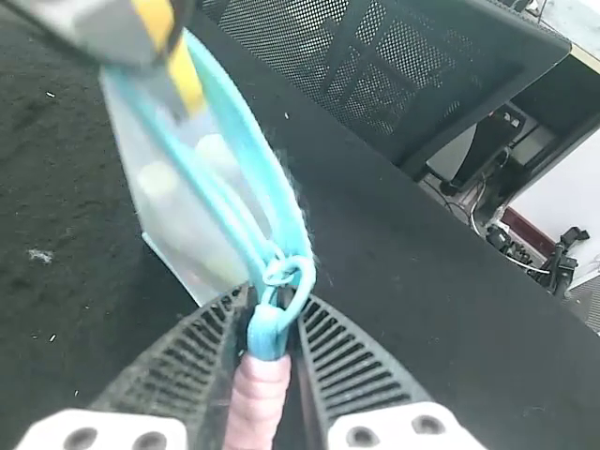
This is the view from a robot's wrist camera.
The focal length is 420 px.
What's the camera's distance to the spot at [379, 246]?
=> 40.9 centimeters
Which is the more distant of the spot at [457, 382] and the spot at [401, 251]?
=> the spot at [401, 251]
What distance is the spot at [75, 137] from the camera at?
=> 37.2 centimeters
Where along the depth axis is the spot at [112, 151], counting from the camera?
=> 37.5 centimeters
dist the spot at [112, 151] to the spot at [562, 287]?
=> 150.1 centimeters
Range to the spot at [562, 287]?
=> 141.2 centimeters
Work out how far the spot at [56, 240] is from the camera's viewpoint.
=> 31.4 centimeters
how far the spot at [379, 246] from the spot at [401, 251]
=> 2.4 centimeters
